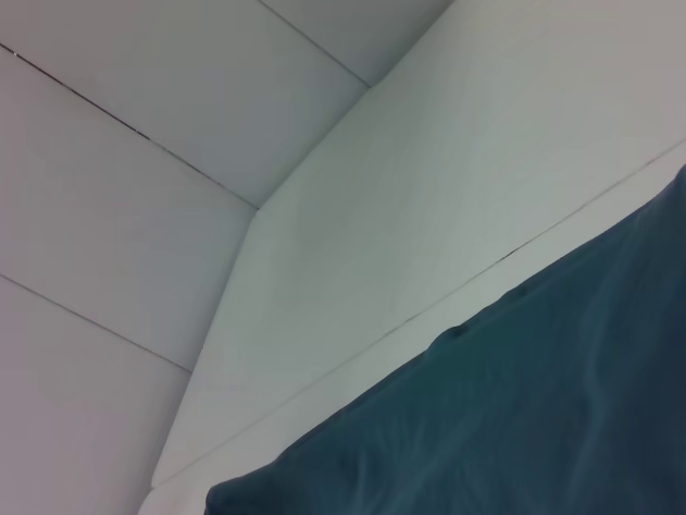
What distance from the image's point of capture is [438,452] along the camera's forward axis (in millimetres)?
417

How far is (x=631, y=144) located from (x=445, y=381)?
0.197m

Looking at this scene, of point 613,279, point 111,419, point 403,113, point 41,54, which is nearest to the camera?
point 613,279

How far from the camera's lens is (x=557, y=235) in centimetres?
44.0

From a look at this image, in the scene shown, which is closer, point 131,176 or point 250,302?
point 250,302

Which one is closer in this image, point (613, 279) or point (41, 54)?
point (613, 279)

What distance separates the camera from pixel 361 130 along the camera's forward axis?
100.5 centimetres

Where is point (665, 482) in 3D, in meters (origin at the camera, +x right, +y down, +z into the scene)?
(0.135, 0.094, 0.277)

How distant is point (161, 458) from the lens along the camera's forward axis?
0.977 m

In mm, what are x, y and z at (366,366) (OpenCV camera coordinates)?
(21, 95, 572)

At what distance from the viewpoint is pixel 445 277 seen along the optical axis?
539 millimetres

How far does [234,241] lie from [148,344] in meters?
0.285

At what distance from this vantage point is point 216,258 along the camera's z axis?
123.4 cm

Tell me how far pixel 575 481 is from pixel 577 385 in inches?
2.06

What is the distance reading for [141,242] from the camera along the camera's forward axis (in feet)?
3.771

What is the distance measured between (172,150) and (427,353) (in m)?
0.893

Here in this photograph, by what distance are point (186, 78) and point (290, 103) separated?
0.586 feet

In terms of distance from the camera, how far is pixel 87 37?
1.083 m

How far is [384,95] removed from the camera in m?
0.996

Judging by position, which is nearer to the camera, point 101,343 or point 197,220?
point 101,343

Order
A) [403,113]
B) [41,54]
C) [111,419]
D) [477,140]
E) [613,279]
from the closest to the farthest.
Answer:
[613,279] → [477,140] → [403,113] → [111,419] → [41,54]

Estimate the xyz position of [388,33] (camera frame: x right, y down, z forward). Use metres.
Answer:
(0.068, -0.335, 0.992)

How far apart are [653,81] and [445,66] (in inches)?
16.03
